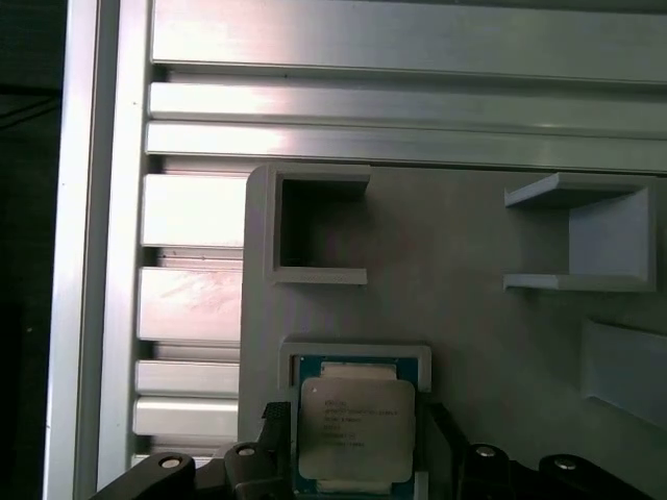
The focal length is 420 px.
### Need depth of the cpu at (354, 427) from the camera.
6 in

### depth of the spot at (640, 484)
7 in

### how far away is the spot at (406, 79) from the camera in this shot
7 in

